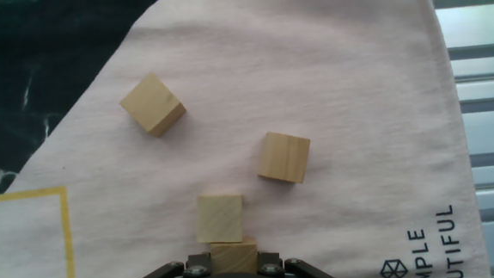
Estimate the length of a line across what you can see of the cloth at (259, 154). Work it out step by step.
Actual span ≈ 31.4 cm
Edge pixels: (33, 154), (468, 154)
Apparent span = 468 - 33 = 435 px
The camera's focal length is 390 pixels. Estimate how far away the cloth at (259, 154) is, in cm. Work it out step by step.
Distance = focal length * actual span / apparent span = 390 * 31.4 / 435 = 28.2 cm
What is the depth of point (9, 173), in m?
0.286
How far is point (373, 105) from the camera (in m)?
0.285
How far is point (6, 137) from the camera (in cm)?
28.8
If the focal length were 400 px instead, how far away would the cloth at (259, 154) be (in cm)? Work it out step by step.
Distance = focal length * actual span / apparent span = 400 * 31.4 / 435 = 28.9 cm
